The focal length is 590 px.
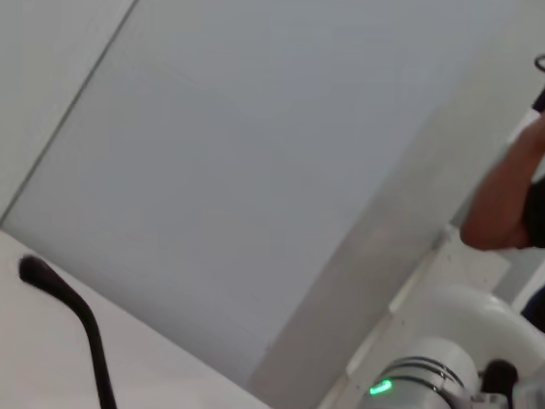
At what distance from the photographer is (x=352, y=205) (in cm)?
75.9

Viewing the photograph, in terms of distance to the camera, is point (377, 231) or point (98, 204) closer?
point (98, 204)

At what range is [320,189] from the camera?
0.753 metres

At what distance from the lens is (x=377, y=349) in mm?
1686

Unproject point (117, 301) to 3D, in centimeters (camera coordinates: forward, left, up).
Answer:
(76.7, 20.3, -12.7)

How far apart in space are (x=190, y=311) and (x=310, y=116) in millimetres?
297

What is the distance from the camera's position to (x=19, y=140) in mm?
681

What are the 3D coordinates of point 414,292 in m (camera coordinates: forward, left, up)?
(1.674, -0.402, -0.251)

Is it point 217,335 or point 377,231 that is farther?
point 377,231

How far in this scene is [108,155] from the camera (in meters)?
0.750

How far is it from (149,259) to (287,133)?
242 millimetres

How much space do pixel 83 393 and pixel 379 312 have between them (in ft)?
3.978

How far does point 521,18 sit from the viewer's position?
156.4 centimetres

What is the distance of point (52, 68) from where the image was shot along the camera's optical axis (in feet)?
2.119

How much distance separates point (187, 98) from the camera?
0.741 m

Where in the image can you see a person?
(531, 203)

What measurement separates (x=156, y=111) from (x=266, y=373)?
1.307 ft

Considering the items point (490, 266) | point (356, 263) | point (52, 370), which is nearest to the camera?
point (52, 370)
